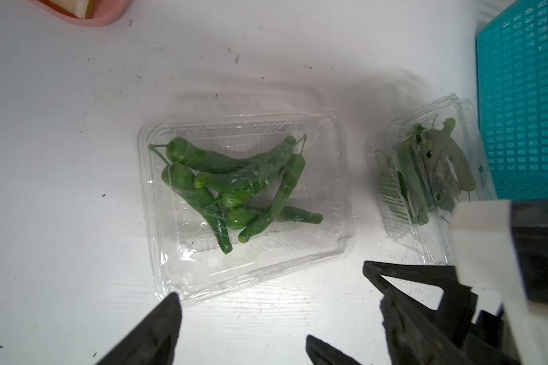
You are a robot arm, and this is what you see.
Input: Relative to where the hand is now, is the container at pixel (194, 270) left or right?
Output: left
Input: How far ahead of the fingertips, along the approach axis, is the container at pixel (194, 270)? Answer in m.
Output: 0.098
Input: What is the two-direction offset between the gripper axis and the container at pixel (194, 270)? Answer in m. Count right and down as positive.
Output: [-0.082, 0.092]
